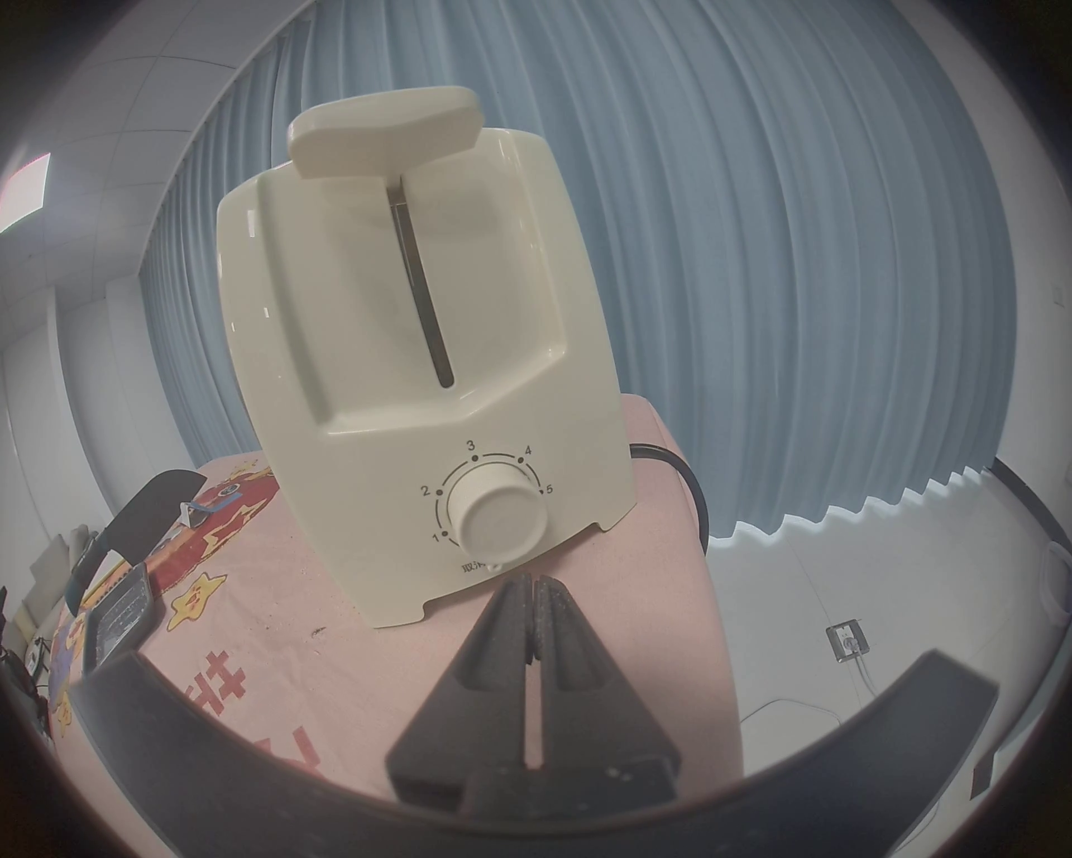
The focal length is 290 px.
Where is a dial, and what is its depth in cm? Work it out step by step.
Pixel: (501, 521)
Endpoints: (453, 533), (541, 495)
Size in pixels = √((541 - 453)² + (533 - 495)²) = 96 px
Physical size ≈ 2.8 cm
Distance = focal length × physical size / size in pixels = 290 × 2.8 / 96 = 8.5 cm
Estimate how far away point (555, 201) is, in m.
0.082
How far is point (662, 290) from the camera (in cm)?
63.8
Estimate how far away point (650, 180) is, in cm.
53.5
